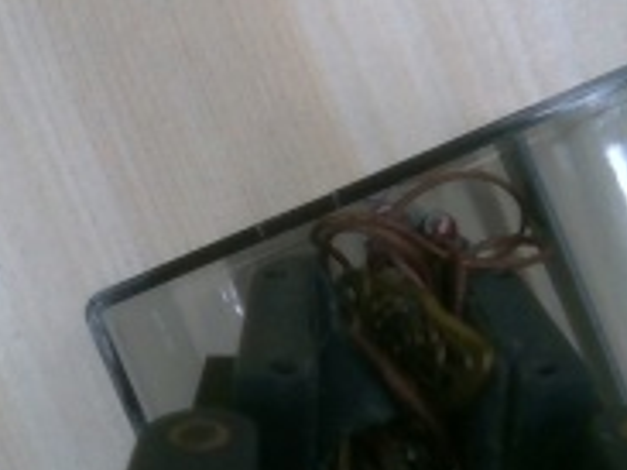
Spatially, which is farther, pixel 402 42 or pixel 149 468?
pixel 402 42

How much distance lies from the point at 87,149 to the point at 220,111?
2.7 cm

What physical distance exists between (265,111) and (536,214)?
0.171ft

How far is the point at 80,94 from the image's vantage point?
0.464ft

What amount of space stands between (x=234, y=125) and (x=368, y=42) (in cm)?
2.8

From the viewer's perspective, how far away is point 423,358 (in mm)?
91

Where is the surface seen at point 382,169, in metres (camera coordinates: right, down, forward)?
(0.012, -0.012, 0.135)

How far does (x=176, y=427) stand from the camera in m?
0.070

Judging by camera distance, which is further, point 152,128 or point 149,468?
point 152,128

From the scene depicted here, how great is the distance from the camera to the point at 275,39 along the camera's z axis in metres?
0.136

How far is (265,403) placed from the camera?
74mm

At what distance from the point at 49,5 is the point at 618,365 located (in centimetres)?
12.4

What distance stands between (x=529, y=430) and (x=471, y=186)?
0.066 meters

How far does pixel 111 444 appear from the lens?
0.145m

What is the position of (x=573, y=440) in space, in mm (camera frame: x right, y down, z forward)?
(26, 21, 74)

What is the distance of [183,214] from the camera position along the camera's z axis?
5.53 inches

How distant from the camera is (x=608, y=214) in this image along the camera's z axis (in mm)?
131

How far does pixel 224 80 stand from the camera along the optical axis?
138 millimetres

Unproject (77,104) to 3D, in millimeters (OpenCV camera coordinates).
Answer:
(-45, -25, 142)
